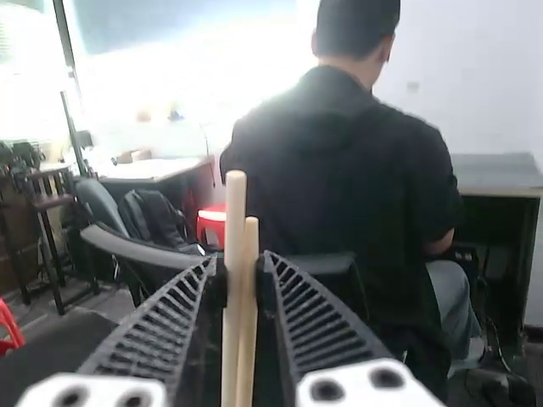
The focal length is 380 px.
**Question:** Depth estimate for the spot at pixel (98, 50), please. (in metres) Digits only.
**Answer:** 2.120

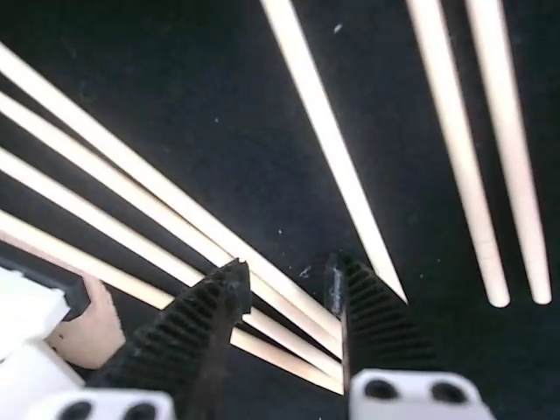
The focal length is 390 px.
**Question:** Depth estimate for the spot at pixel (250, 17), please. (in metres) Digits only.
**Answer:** 0.093

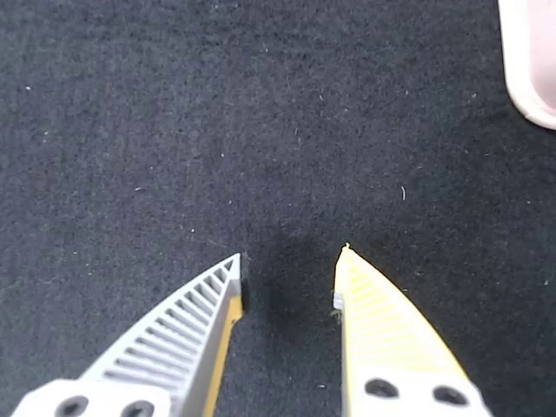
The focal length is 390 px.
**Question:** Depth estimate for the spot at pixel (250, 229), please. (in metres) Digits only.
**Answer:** 0.146

